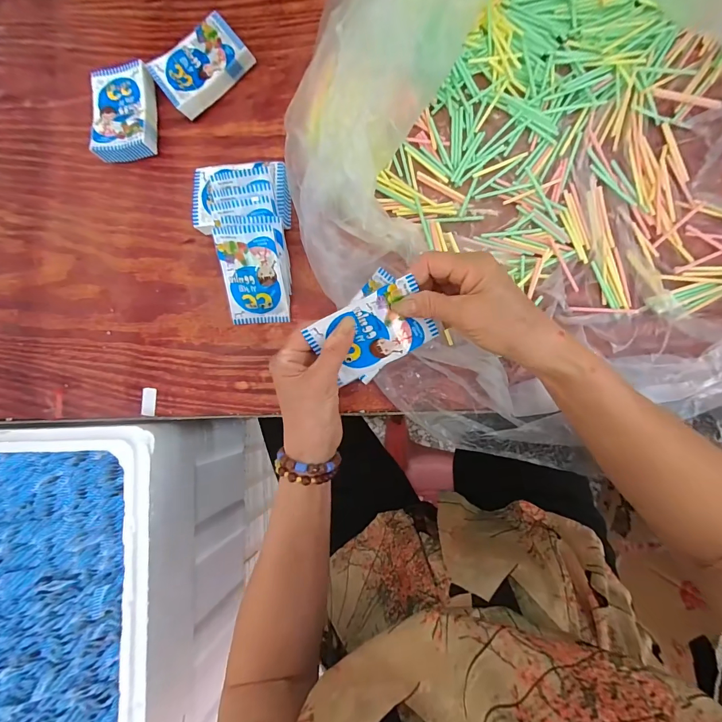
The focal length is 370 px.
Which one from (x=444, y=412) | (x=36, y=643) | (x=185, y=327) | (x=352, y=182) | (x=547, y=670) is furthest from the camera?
(x=36, y=643)

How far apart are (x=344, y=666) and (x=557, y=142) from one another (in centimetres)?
50.8

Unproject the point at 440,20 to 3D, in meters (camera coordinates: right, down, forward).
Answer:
(0.072, -0.309, 0.338)

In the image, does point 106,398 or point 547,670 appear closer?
point 547,670

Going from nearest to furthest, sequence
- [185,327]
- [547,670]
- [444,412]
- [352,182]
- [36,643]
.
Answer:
[547,670]
[352,182]
[444,412]
[185,327]
[36,643]

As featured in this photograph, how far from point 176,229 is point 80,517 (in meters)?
0.444

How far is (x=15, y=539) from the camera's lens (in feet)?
1.844

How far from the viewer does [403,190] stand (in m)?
0.404

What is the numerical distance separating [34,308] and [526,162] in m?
0.611

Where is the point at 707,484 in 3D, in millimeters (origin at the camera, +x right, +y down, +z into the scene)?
(236, 84, 254)

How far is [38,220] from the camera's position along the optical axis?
0.484 m

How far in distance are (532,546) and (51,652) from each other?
2.230ft

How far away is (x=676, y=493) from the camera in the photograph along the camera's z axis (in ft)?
0.874

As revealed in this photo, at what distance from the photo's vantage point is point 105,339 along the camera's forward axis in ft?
1.493

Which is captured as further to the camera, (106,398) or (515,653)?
(106,398)

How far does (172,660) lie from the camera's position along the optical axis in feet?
1.412

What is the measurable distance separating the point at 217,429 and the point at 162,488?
0.420 feet

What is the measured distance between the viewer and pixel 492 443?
1.158 ft

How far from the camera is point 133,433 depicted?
1.366ft

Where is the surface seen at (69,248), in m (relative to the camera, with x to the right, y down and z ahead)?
(-0.369, -0.143, 0.471)

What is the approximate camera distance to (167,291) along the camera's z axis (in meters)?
0.442

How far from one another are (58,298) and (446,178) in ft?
1.610

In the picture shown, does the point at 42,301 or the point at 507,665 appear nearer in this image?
the point at 507,665
